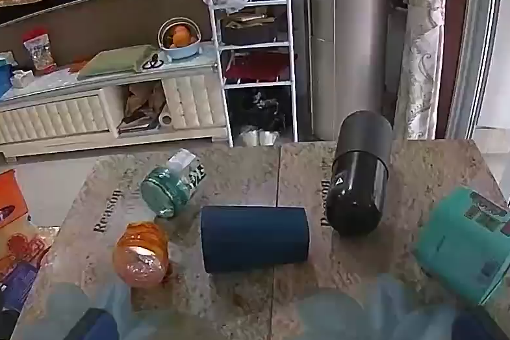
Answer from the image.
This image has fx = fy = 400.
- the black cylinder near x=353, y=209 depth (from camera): 18 inches
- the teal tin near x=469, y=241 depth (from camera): 14 inches
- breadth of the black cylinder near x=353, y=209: 3 inches
